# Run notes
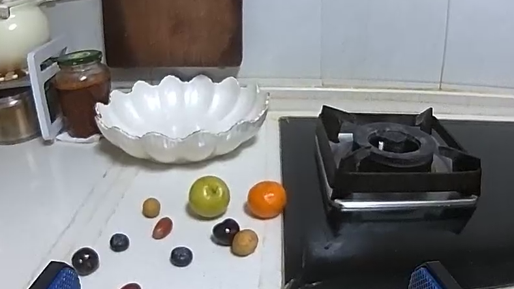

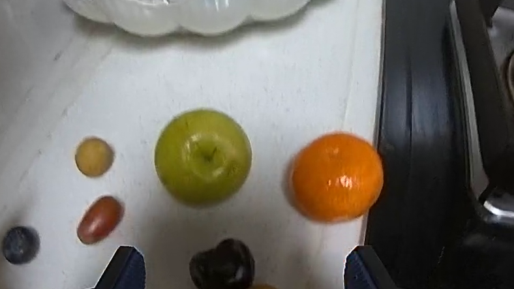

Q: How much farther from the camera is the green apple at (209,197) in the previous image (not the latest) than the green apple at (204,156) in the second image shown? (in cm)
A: 26.5
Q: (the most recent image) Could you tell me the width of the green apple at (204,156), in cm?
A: 4.6
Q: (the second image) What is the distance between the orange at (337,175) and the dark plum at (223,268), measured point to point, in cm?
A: 6.5
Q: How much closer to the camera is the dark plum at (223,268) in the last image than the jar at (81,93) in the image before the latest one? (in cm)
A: 47.4
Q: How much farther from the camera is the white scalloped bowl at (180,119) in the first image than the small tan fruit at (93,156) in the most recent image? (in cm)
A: 50.8
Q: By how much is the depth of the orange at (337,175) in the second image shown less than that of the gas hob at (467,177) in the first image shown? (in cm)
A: 26.9
